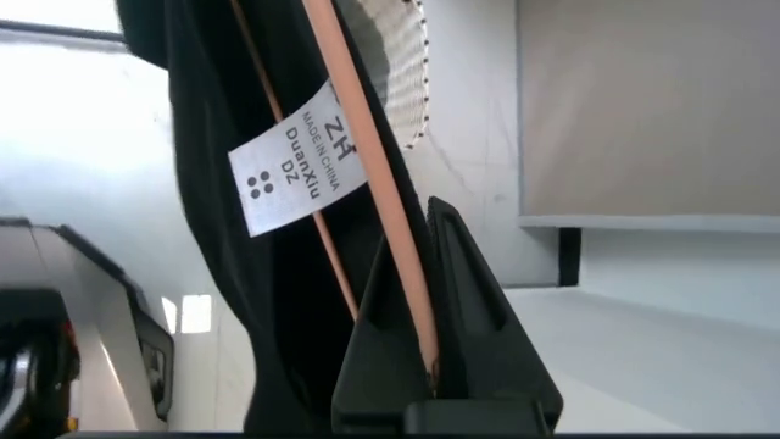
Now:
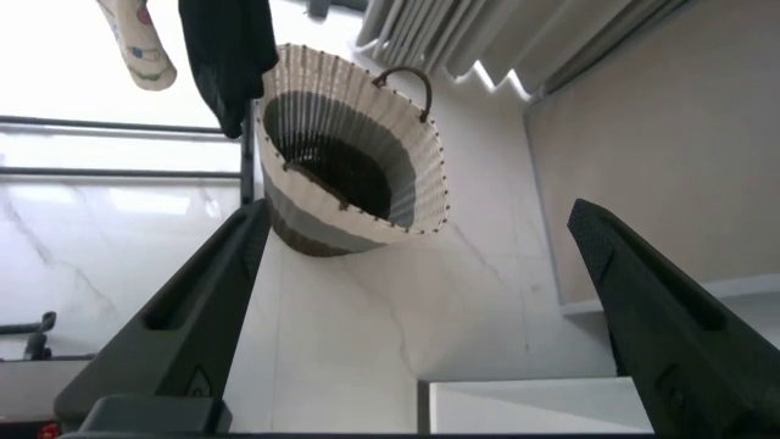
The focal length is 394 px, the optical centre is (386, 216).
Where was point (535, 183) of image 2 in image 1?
[516, 83]
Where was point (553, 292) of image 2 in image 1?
[515, 202]
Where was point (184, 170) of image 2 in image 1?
[90, 30]
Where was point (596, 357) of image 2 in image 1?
[542, 267]
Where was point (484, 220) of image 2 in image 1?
[457, 121]
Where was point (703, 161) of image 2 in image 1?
[703, 83]
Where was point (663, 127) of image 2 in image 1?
[671, 36]
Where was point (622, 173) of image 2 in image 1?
[612, 85]
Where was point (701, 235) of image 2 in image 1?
[677, 164]
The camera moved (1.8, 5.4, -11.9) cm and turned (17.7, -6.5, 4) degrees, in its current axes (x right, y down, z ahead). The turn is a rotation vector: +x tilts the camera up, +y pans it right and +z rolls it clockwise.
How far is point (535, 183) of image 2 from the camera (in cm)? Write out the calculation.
Same point in image 1: (516, 83)
Lens distortion: small
With the camera's turn undone = (516, 83) rotated by (-17.7, 6.5, -4) degrees = (553, 197)
Shift in x = 553 - 535 = 18 px
Pixels from centre = 553 - 386 = 167 px
Depth = (focal length * move right - pixels from centre * move ahead) / shift = (394 * 1.8 - 167 * (-11.9)) / 18 = (709.2 - (-1987.3)) / 18 = 2696.5 / 18 = 149.8 cm
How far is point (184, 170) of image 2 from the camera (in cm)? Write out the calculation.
Same point in image 1: (90, 30)
Lens distortion: small
With the camera's turn undone = (90, 30) rotated by (-17.7, 6.5, -4) degrees = (168, 187)
Shift in y = 187 - 170 = 17 px
Pixels from centre = 187 - 216 = -29 px
Depth = (focal length * move down - pixels from centre * move ahead) / shift = (394 * 5.4 - (-29) * (-11.9)) / 17 = (2127.6 - 345.1) / 17 = 1782.5 / 17 = 104.9 cm
